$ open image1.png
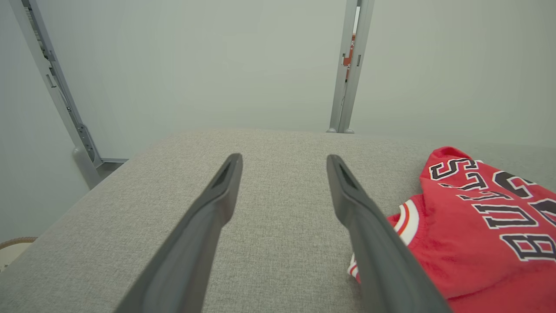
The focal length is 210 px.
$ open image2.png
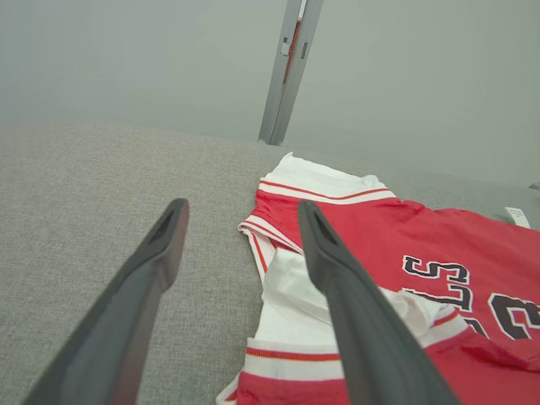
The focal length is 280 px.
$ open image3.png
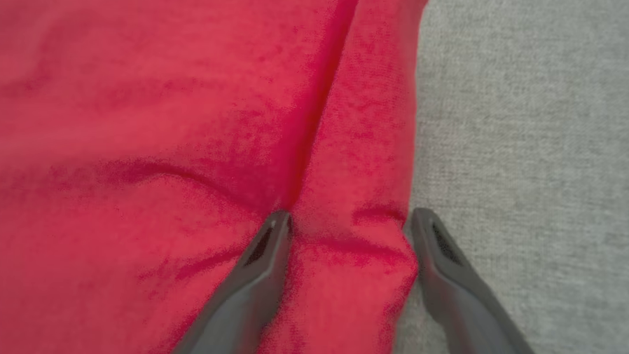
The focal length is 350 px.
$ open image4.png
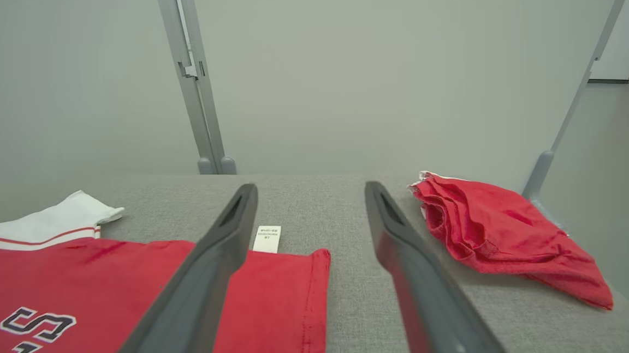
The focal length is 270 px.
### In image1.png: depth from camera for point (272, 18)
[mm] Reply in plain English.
Depth: 639 mm.

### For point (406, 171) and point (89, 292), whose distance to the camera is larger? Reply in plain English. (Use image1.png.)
Point (406, 171) is farther.

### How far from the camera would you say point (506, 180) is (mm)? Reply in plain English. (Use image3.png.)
Around 96 mm.

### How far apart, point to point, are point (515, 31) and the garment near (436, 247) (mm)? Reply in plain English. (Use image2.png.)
approx 772 mm

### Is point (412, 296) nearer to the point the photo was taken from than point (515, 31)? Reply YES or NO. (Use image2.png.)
YES

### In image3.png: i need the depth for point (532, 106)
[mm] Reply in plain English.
I'd estimate 106 mm.

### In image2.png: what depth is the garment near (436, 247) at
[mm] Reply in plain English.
About 306 mm from the camera.

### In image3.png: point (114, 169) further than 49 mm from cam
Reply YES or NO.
YES

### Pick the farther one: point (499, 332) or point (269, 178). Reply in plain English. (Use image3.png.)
Looks like point (269, 178).

